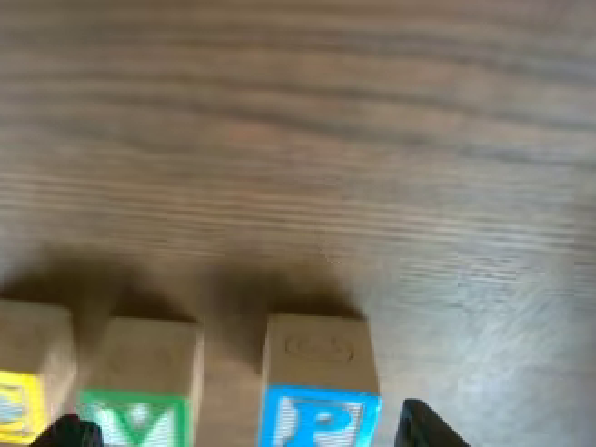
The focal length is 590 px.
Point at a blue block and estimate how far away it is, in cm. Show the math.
Position in the image: (317, 433)
Opposite edges: (261, 421), (374, 432)
Size in pixels = √((374 − 261)² + (432 − 421)²) = 114 px
Actual size ≈ 3.0 cm
Depth = focal length × actual size / size in pixels = 590 × 3.0 / 114 = 15.5 cm
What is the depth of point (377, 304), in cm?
17.1
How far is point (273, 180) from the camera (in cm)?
15.3
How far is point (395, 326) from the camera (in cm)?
17.5
